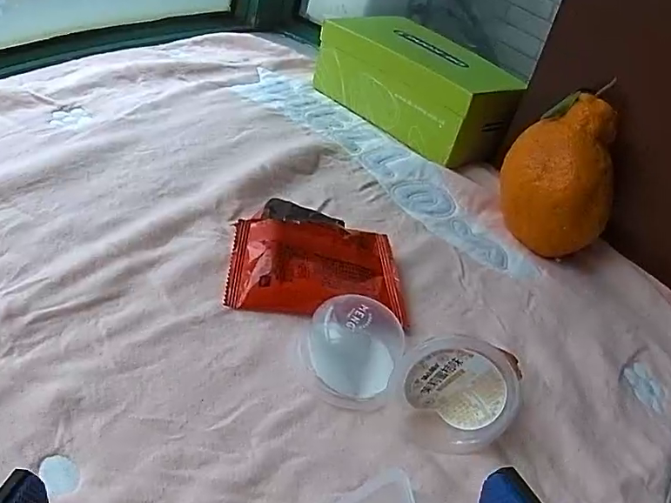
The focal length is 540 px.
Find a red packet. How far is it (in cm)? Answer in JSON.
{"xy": [287, 268], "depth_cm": 32.4}
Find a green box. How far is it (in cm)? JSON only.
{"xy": [427, 91], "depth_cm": 46.2}
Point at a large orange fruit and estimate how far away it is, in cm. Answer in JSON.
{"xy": [558, 170], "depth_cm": 36.8}
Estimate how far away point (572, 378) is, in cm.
32.0
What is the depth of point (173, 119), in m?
0.475
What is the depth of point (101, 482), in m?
0.231
